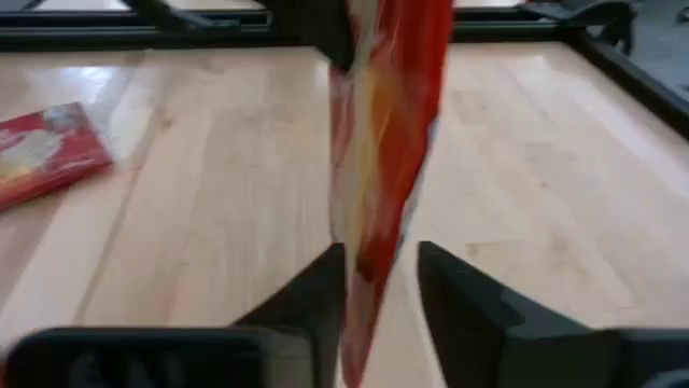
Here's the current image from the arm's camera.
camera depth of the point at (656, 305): 21.1 centimetres.
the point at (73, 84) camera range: 35.1 centimetres.
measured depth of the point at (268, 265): 22.0 centimetres.
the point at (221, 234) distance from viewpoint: 23.4 centimetres.
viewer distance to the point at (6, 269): 21.0 centimetres.
